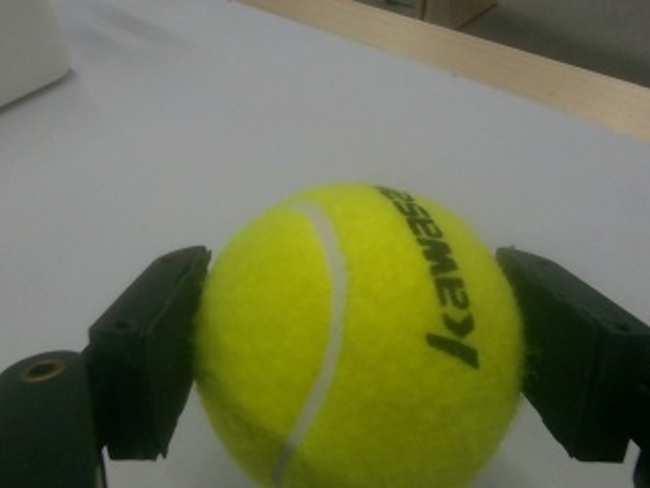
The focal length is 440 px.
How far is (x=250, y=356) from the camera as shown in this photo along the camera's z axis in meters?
0.072

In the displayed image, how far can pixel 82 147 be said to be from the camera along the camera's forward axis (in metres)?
0.229

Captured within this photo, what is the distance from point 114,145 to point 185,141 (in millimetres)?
38

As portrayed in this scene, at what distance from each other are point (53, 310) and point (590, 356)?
0.569ft

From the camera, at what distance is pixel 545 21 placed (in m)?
1.843

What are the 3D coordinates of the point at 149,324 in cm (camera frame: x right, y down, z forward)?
(-2.6, 1.2, 6.5)

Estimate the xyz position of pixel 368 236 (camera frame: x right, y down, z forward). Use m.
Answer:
(0.007, -0.001, 0.074)

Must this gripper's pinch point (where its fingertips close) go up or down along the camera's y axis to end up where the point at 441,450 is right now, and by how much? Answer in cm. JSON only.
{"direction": "down", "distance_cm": 2.6}

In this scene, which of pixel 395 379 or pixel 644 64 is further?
pixel 644 64

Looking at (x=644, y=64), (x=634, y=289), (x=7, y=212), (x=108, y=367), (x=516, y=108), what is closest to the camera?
(x=108, y=367)

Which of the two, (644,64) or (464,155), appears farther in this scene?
(644,64)

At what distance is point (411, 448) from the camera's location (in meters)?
0.069

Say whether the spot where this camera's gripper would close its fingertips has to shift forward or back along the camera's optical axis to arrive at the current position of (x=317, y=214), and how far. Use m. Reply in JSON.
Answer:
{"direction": "back", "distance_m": 0.034}

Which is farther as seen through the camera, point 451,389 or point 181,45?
point 181,45

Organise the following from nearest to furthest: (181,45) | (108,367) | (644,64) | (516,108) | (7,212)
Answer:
(108,367) < (7,212) < (516,108) < (181,45) < (644,64)

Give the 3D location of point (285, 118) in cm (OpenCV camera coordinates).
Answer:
(-2.2, -6.9, 24.2)

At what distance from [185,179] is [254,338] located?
6.16 inches

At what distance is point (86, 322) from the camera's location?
6.34 inches

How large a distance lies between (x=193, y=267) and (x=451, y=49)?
1.028 ft

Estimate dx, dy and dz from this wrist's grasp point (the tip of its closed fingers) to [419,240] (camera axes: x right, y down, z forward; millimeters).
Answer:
(11, -7, -37)

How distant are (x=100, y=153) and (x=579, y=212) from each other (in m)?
0.232

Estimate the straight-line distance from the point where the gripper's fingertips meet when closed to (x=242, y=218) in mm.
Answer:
93

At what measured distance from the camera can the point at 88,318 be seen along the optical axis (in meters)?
0.162

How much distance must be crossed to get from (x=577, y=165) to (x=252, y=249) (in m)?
0.193

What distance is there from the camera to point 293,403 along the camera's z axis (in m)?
0.069

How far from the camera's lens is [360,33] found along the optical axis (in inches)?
13.82

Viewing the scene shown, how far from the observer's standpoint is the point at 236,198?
20.3cm
